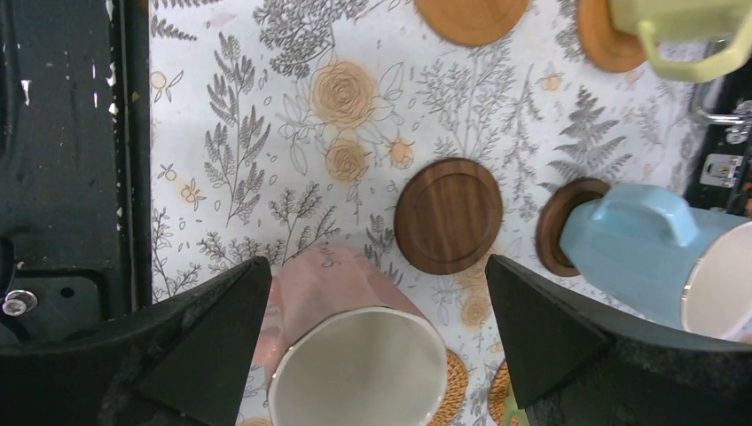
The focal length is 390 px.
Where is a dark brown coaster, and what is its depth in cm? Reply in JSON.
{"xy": [450, 209], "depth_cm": 28.3}
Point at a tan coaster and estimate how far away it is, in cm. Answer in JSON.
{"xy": [460, 372], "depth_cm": 33.3}
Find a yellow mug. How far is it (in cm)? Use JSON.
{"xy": [669, 21], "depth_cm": 23.9}
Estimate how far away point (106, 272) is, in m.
0.223
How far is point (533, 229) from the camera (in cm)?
32.3
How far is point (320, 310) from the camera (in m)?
0.161
